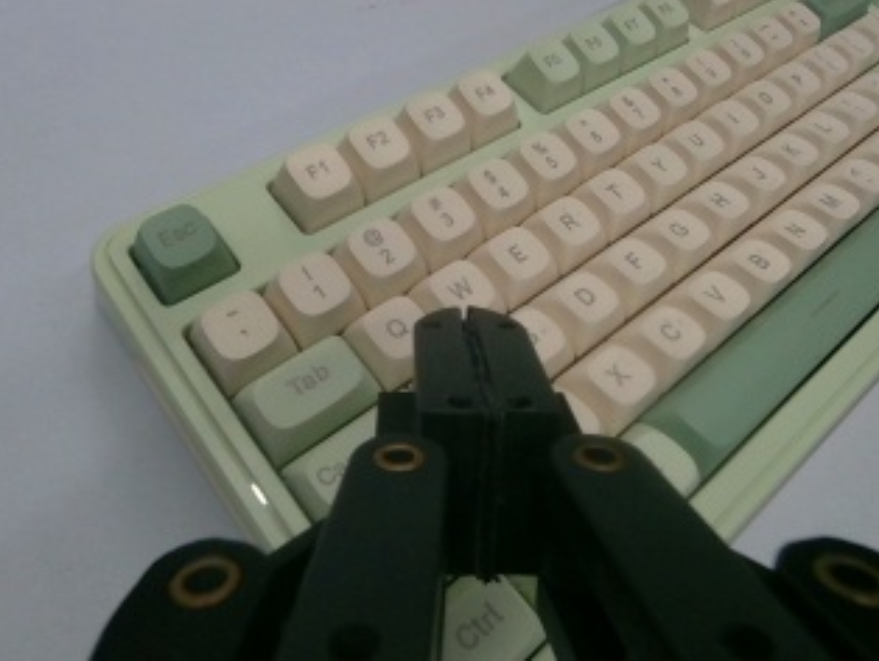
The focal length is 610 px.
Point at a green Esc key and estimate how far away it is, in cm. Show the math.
Position in the image: (183, 259)
Edge pixels: (140, 271), (218, 232)
Size in the image = √((218 - 140)² + (271 - 232)²) = 87 px
Actual size ≈ 2.0 cm
Distance = focal length · actual size / size in the image = 610 · 2.0 / 87 = 14.0 cm
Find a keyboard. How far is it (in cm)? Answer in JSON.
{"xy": [690, 186], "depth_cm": 17.5}
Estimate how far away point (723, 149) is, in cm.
18.0
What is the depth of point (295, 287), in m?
0.14
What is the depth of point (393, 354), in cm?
13.2
